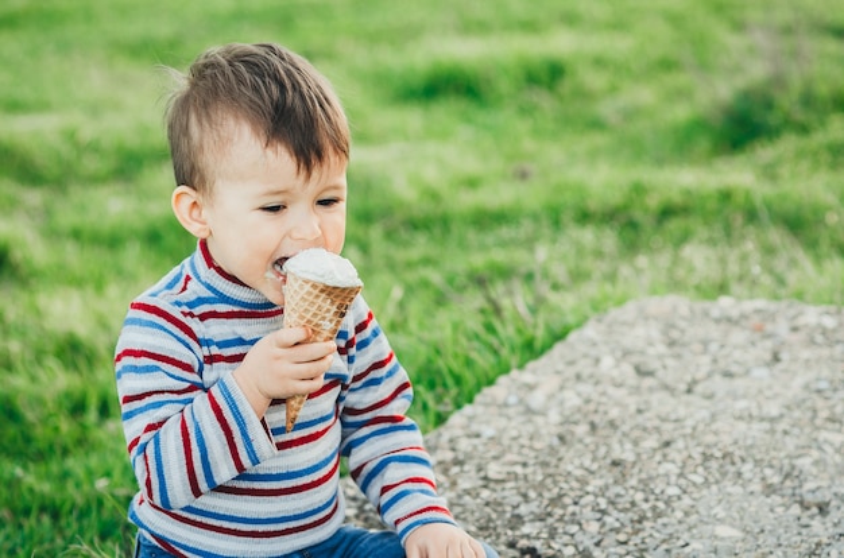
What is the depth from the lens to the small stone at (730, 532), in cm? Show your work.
Edge pixels: (713, 530), (742, 532)
True size parallel to the image plane ≈ 2.3 cm
Size in pixels = √((742 - 713)² + (532 - 530)²) = 29 px
Focal length ≈ 1840 px
Depth = focal length · true size / size in pixels = 1840 · 2.3 / 29 = 145.9 cm
